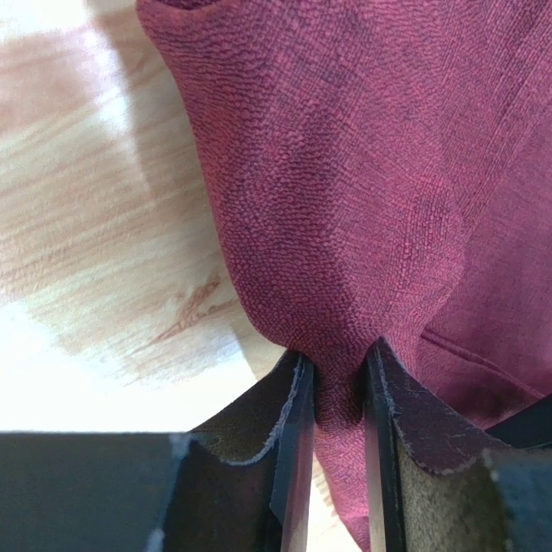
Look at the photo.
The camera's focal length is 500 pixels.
<question>lateral offset of the soft dark red cloth napkin seen at x=464, y=152 from the gripper fingers?</question>
<answer>3.7 cm to the right</answer>
<question>What distance along the pointing axis separates the jaws from the soft dark red cloth napkin seen at x=464, y=152?</question>
<answer>4.7 cm</answer>
